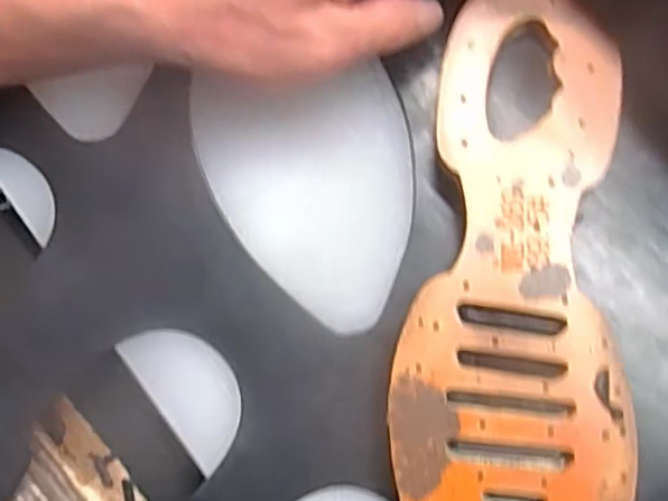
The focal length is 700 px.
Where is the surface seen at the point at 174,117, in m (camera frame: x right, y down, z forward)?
(-0.074, -0.062, 0.343)

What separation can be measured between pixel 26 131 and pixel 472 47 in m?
0.21

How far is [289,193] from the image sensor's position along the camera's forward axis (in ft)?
1.11

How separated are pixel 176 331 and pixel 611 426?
7.75 inches

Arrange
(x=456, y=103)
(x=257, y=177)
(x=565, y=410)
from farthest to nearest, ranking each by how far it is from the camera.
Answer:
(x=257, y=177) > (x=456, y=103) > (x=565, y=410)

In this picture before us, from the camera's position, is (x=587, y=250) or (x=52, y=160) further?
(x=52, y=160)

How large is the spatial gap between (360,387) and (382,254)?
0.06m

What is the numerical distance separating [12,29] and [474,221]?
205 mm

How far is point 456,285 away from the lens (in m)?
0.29

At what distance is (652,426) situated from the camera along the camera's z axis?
29.4 cm

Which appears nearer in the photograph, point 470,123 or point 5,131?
point 470,123

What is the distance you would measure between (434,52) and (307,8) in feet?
0.23

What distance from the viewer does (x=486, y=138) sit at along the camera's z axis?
30.4 cm

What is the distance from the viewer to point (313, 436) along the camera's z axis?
30.9cm

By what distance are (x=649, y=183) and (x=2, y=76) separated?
0.970ft

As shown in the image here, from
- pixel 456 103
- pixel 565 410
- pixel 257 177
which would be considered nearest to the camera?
pixel 565 410

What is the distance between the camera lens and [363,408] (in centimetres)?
30.6

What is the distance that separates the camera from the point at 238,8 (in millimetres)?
285

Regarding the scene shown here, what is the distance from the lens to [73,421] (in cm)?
37.1

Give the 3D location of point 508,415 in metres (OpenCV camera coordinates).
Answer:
(0.074, 0.070, 0.283)

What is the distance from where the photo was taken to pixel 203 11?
28.9 centimetres

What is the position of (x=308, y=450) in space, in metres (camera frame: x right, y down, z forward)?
(-0.011, 0.089, 0.308)
